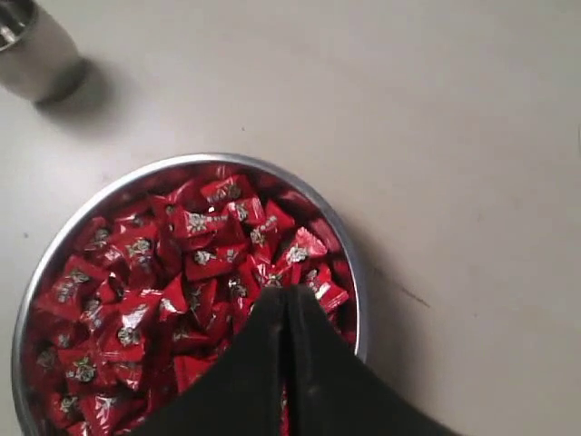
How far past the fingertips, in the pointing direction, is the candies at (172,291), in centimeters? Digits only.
14.0
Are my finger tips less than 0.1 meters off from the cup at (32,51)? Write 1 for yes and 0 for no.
0
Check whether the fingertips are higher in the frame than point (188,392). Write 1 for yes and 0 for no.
1
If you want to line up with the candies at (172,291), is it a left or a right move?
left
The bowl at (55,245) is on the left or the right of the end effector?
left
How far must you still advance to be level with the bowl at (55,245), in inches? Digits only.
7.3
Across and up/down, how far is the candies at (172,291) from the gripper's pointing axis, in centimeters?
left 7.0, down 7.9
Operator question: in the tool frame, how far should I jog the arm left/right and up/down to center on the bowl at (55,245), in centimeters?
left 16.1, down 6.9
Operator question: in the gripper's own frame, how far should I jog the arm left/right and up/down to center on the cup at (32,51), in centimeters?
left 20.5, up 5.6
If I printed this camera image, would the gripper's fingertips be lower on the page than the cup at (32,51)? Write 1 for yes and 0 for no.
1
